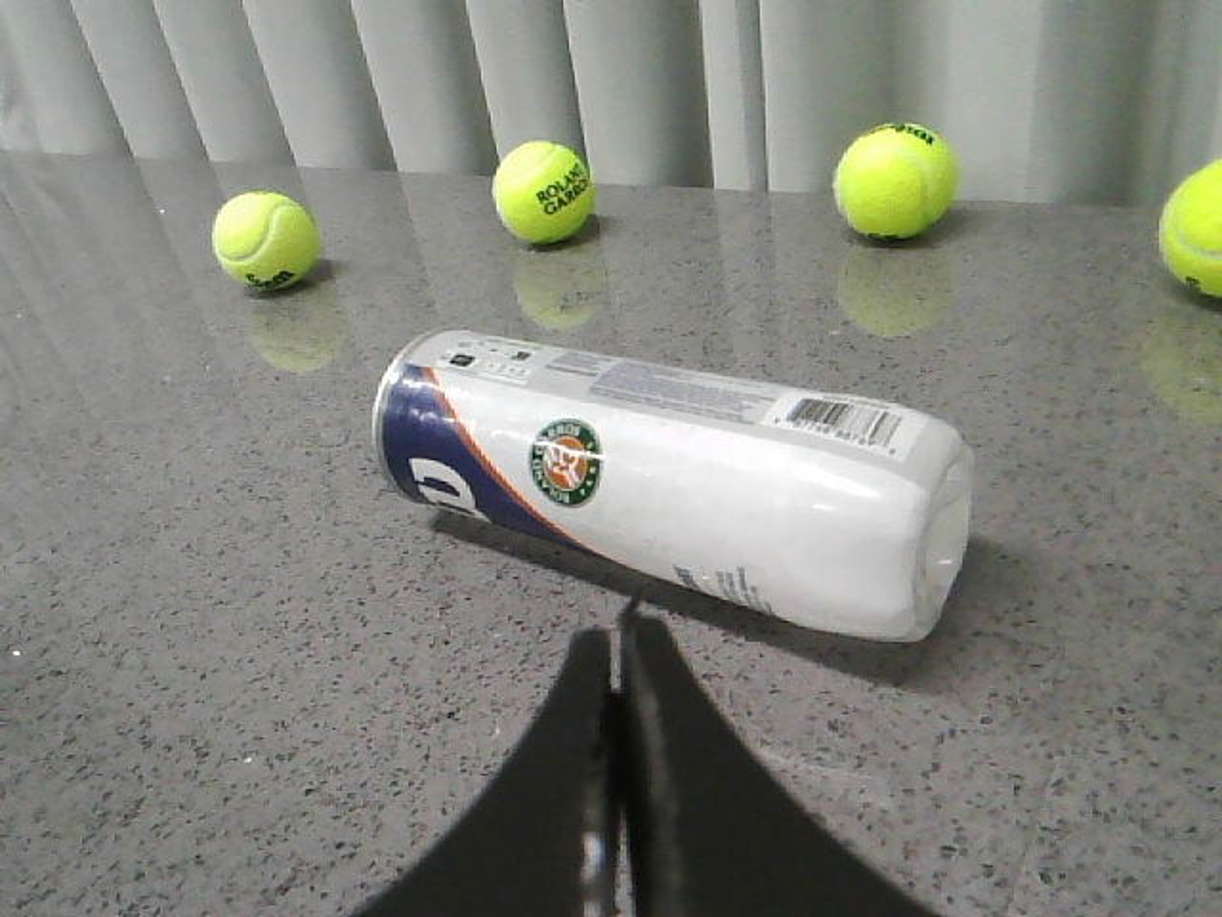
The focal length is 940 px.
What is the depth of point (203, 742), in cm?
30.7
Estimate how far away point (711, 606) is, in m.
0.324
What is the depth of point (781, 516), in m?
0.267
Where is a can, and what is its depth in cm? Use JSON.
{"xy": [808, 507], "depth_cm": 26.3}
